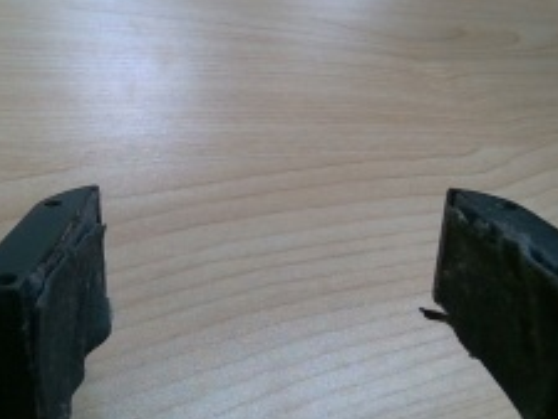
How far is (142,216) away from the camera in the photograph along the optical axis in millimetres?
151

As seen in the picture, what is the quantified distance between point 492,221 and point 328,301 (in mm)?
70

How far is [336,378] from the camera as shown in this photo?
13.7cm

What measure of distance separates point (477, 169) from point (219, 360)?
0.458 ft

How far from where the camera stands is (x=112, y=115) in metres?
0.175

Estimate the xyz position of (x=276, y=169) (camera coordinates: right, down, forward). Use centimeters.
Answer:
(-0.1, -1.3, 18.3)

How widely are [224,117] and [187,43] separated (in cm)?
4.6

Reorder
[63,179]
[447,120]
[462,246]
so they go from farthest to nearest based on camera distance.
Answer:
[447,120], [63,179], [462,246]

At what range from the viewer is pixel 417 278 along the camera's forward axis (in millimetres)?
170

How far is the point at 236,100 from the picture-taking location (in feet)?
0.665

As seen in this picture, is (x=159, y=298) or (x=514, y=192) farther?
(x=514, y=192)

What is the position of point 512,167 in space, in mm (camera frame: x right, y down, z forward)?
(94, -17, 231)

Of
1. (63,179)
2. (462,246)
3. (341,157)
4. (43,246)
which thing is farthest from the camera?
(341,157)

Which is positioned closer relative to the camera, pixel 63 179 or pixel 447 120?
pixel 63 179

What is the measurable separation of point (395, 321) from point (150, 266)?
0.231 ft

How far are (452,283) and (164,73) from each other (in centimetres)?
13.9

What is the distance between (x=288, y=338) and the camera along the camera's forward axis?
0.140 metres

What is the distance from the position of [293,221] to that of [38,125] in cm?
8.5

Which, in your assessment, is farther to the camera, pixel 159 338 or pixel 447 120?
pixel 447 120

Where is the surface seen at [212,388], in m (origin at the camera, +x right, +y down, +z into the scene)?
(-0.016, 0.042, 0.124)

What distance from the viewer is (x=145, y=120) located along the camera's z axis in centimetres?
17.9

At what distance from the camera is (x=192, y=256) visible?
0.147 meters

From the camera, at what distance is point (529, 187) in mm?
224
